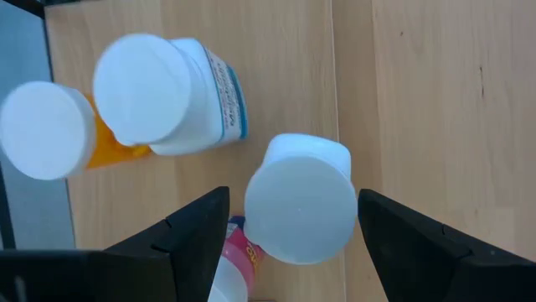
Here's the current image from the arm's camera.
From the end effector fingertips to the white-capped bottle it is 1.6 cm.
